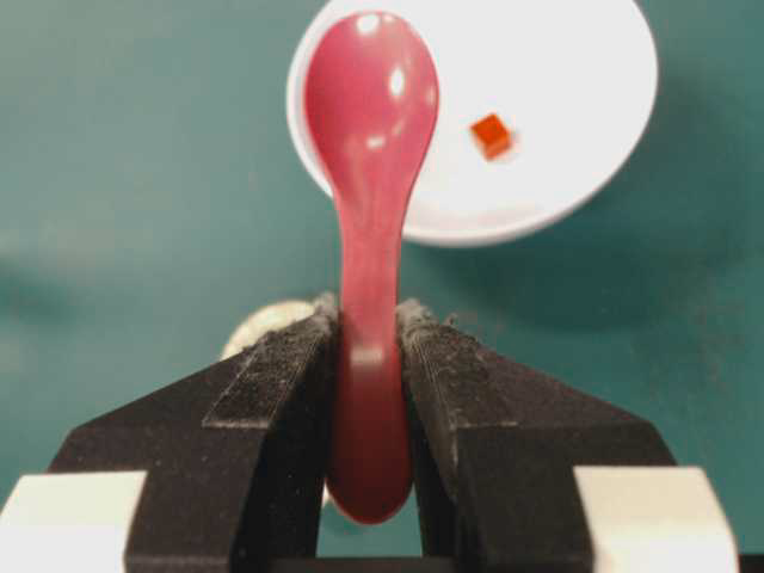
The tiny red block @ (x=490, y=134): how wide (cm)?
1.7 cm
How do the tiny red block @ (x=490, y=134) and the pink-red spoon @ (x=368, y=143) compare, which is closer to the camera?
the pink-red spoon
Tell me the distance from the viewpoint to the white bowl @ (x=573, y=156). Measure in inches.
14.1 in
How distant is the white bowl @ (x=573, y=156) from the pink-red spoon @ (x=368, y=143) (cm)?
21.2 cm
